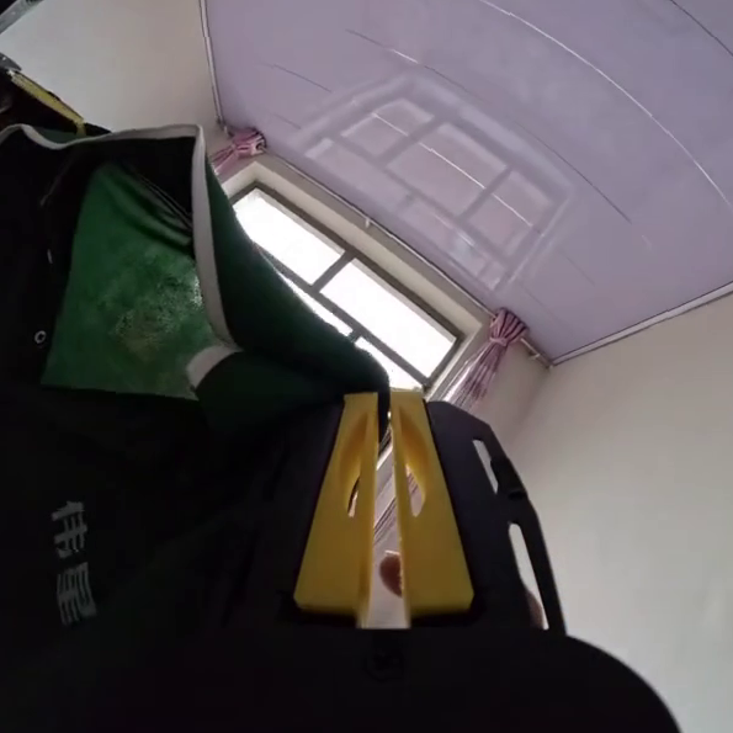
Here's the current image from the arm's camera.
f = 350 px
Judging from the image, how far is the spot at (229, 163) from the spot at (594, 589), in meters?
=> 3.52m
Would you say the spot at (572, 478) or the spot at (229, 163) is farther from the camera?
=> The spot at (229, 163)
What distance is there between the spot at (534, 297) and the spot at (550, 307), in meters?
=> 0.13m
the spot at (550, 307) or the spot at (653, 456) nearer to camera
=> The spot at (653, 456)
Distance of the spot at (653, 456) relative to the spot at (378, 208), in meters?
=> 2.35m
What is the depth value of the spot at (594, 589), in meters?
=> 0.88m
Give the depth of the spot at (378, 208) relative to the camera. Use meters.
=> 2.48m
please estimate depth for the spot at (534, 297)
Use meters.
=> 2.19m
